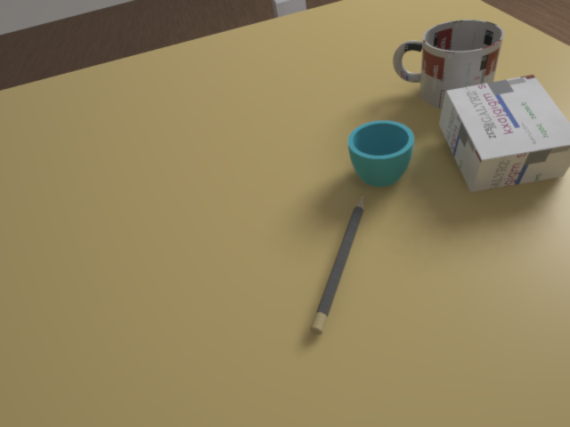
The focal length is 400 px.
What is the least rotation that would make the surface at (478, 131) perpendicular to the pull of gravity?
approx. 10 deg
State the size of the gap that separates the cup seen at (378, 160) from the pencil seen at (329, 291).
approx. 1.5 centimeters
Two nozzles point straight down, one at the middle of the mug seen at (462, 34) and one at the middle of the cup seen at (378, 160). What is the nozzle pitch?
approx. 15.4 centimeters
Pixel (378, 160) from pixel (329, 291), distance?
approx. 11.5 centimeters
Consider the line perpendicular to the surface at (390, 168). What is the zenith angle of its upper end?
approx. 84 deg
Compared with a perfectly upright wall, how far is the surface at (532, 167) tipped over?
approx. 10 deg
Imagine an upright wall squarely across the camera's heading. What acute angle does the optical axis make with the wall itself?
approx. 46 deg
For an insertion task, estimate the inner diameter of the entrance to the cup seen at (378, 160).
approx. 4.6 centimeters
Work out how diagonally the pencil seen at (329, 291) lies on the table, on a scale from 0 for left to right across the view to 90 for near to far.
approx. 69 deg
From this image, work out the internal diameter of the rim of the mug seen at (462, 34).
approx. 7.0 centimeters
